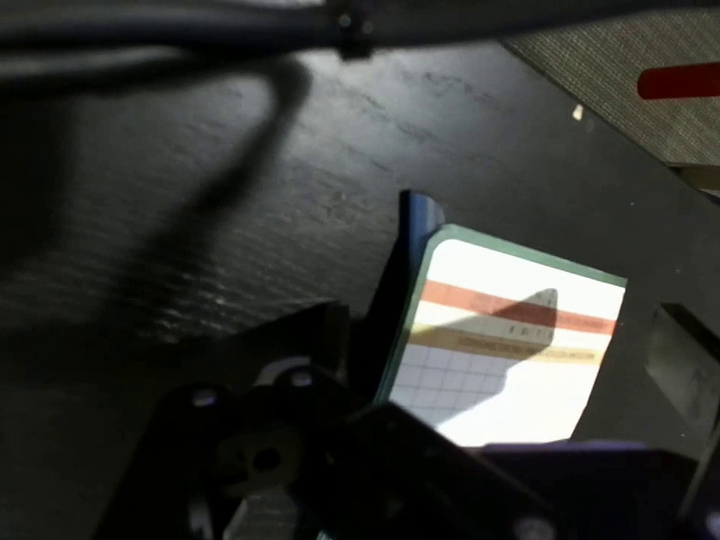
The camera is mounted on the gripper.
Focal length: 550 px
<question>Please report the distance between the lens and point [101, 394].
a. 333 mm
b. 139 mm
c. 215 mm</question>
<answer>b. 139 mm</answer>
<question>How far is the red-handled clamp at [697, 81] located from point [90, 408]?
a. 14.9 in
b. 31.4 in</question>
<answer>a. 14.9 in</answer>
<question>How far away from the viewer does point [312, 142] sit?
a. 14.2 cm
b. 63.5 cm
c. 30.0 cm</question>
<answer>a. 14.2 cm</answer>
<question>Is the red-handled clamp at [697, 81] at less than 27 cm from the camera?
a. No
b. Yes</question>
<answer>a. No</answer>
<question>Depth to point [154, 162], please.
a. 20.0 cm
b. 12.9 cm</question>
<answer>b. 12.9 cm</answer>
